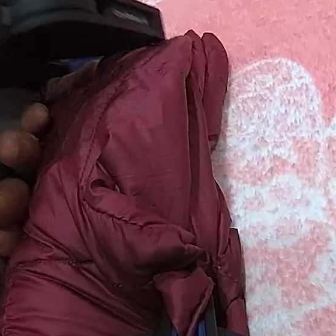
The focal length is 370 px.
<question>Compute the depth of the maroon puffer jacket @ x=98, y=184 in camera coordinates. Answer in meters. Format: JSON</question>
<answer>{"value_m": 0.134}</answer>
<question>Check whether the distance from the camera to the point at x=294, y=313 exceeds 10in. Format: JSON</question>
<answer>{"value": false}</answer>
